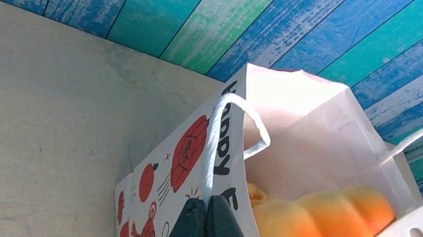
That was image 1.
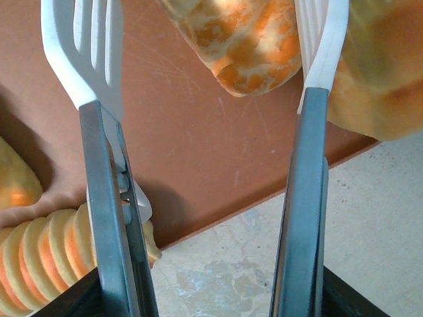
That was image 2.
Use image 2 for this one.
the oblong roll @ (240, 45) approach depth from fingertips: 3.6 inches
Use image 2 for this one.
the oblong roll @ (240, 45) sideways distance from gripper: 0.6 inches to the right
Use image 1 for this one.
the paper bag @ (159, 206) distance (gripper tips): 7.2 inches
